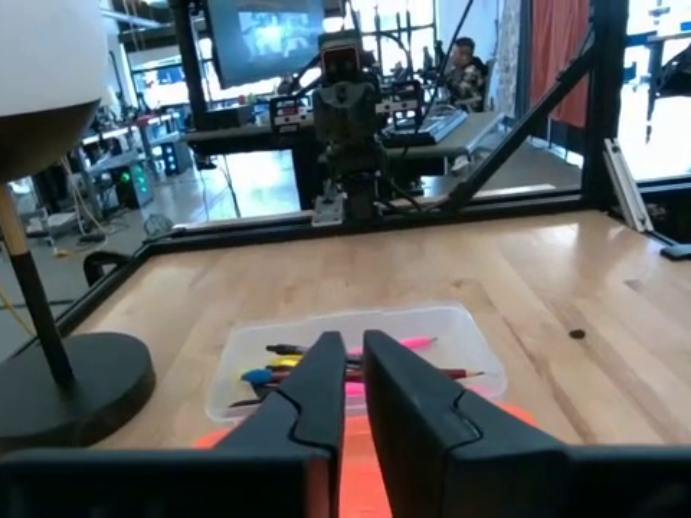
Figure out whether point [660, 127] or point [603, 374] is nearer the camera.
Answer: Point [603, 374]
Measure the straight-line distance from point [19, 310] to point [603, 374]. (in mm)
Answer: Roughly 2959 millimeters
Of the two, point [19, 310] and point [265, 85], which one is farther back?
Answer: Point [19, 310]
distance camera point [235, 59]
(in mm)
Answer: Roughly 1137 millimeters
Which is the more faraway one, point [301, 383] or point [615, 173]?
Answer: Point [615, 173]
